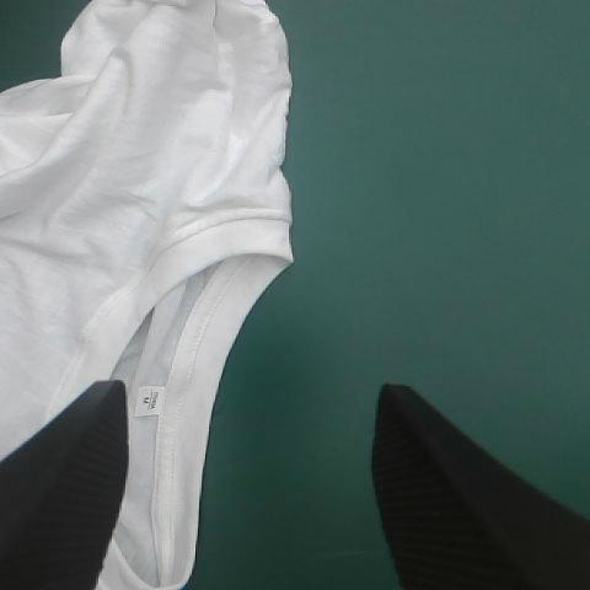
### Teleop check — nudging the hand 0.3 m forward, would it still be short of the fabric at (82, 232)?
No.

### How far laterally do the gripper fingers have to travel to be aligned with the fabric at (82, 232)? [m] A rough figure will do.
0.09 m to the left.

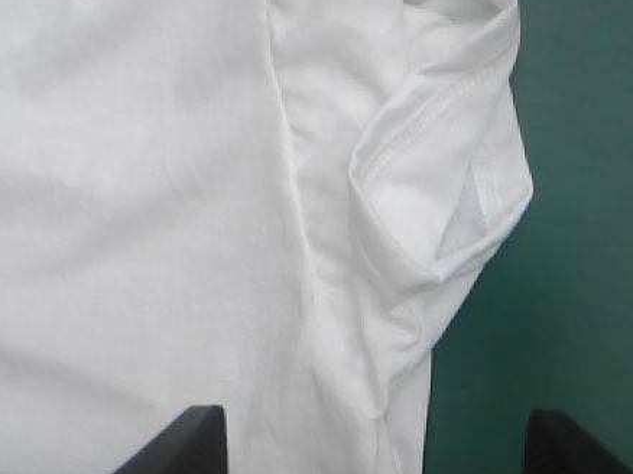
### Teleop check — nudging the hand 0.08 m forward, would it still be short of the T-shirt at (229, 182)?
Yes.

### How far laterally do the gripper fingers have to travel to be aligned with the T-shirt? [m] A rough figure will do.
0.05 m to the left.

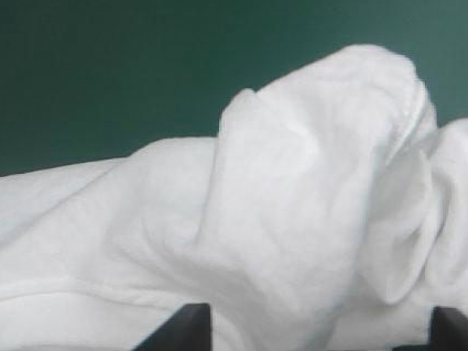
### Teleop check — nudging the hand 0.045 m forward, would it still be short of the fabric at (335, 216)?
No.

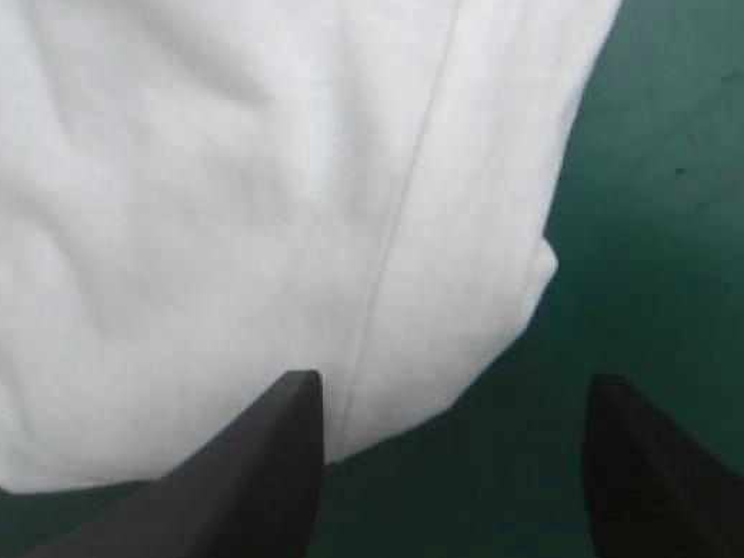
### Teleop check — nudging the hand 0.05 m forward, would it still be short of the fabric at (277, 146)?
No.

